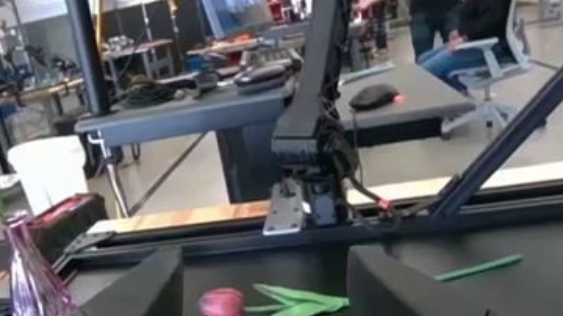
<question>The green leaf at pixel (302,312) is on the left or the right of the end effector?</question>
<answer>right</answer>
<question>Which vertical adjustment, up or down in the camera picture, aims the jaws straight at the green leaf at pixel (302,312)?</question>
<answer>down</answer>
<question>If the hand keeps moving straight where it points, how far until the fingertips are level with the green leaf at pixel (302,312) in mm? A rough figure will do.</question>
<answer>326 mm</answer>
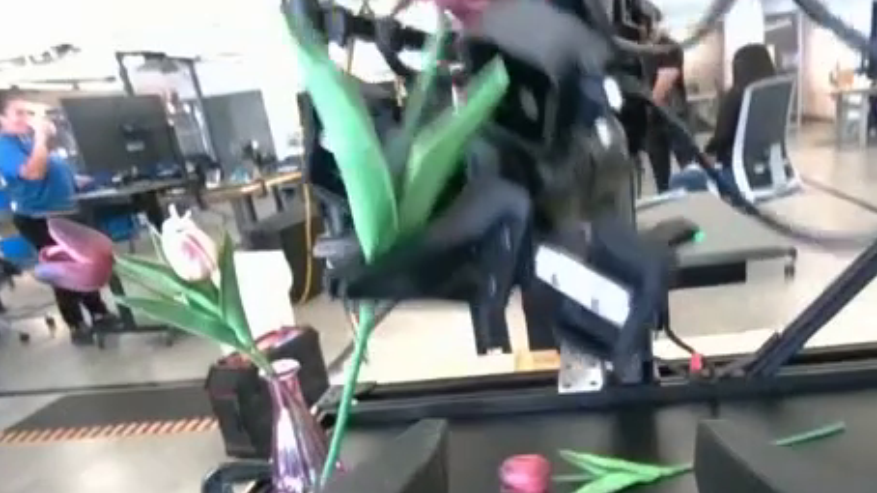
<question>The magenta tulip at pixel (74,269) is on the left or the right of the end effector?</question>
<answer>left</answer>
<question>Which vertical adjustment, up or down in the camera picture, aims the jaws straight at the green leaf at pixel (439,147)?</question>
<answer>up</answer>
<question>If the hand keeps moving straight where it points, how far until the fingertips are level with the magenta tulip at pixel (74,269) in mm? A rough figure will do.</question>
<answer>316 mm</answer>
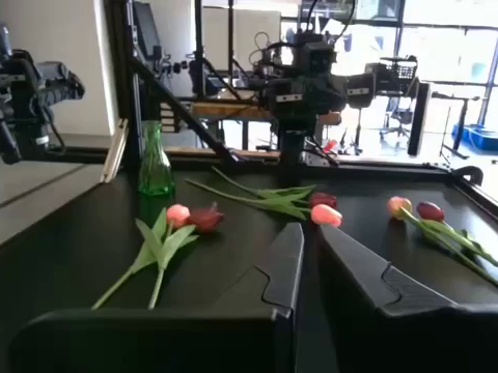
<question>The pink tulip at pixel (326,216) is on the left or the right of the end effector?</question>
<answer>right</answer>
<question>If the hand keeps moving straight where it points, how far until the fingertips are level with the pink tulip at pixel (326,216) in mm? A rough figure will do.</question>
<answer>332 mm</answer>
